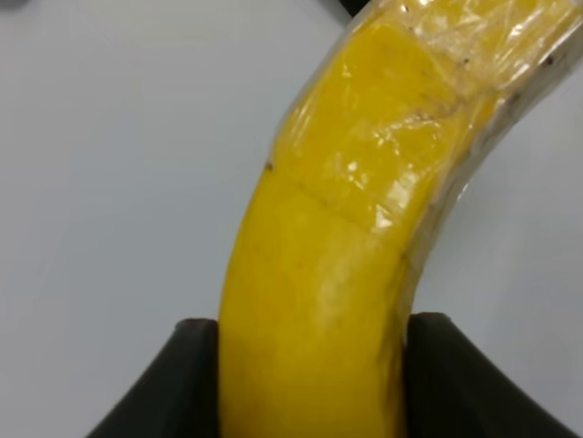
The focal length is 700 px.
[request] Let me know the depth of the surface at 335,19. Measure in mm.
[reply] 322
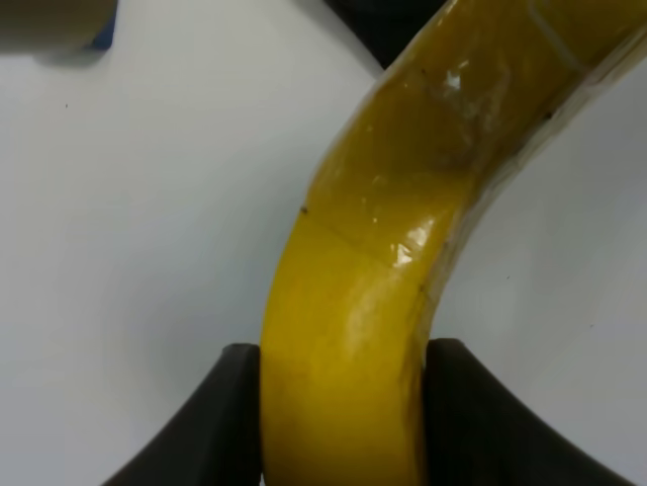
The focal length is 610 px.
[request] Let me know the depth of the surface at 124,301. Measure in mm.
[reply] 379
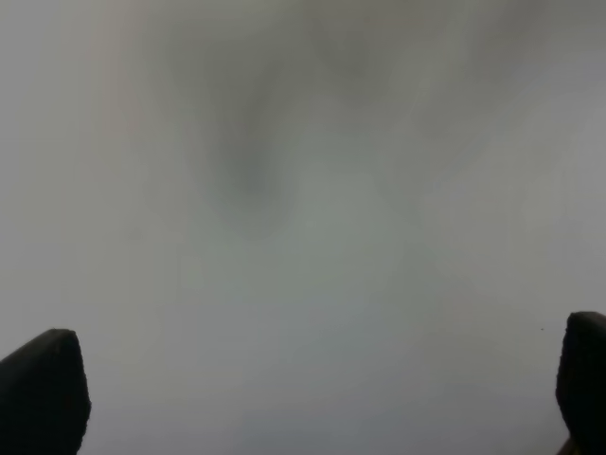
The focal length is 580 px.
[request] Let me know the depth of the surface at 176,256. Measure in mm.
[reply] 402
